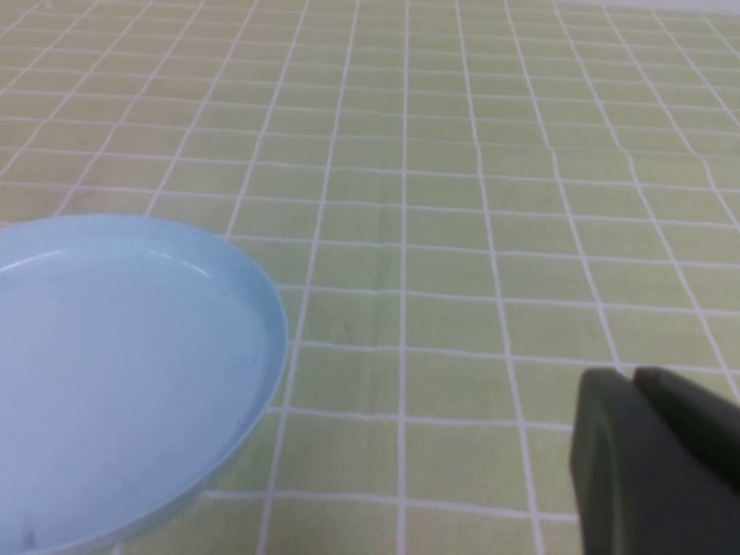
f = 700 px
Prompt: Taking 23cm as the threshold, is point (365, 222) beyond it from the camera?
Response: Yes

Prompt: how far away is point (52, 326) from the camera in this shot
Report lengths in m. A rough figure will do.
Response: Looks like 0.34m.

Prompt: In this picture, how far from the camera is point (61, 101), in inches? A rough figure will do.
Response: I'd estimate 21in.

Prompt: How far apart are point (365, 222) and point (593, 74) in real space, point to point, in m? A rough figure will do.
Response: Roughly 0.31m.

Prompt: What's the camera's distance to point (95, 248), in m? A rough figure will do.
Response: The camera is 0.38m from point (95, 248).

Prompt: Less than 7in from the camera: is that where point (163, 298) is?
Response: No

